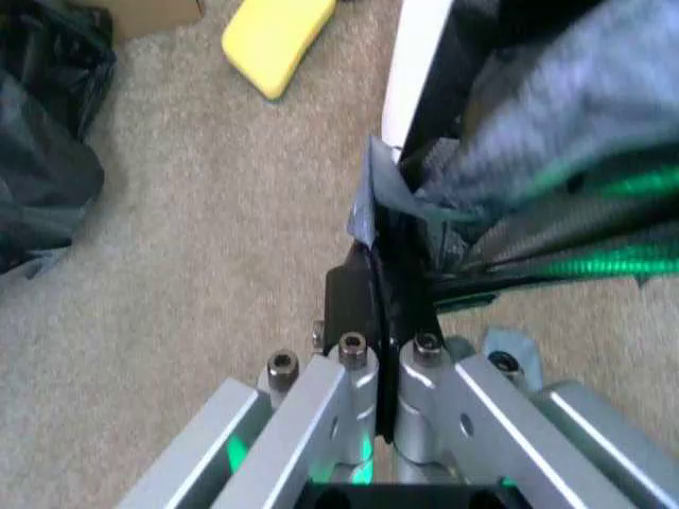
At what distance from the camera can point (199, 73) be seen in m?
0.345

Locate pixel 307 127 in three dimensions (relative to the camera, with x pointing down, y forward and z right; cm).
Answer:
(-9.9, 34.8, -3.3)

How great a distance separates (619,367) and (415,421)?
363mm

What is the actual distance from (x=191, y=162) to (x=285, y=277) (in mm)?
126

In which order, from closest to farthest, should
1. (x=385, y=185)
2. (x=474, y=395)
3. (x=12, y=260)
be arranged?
(x=474, y=395), (x=385, y=185), (x=12, y=260)

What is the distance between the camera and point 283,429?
0.220ft

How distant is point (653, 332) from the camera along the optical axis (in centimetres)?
34.8

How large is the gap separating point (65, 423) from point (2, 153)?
173 mm

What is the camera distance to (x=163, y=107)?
1.108 ft

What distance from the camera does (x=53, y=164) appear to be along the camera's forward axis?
261 mm

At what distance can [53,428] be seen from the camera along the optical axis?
294 millimetres

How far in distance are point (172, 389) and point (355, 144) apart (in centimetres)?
24.6

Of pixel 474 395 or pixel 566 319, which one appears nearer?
pixel 474 395

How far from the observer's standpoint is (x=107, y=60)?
312 mm

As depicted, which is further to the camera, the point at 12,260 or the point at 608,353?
the point at 608,353

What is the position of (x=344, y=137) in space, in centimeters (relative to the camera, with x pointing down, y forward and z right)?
(-9.2, 35.0, 0.5)

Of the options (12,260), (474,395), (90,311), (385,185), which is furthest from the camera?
(90,311)

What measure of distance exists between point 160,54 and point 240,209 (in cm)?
14.8

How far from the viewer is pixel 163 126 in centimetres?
33.6

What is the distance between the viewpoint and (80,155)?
0.907 feet

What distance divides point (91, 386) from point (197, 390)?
0.093 meters

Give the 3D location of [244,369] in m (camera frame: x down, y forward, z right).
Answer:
(0.077, 0.313, -0.087)
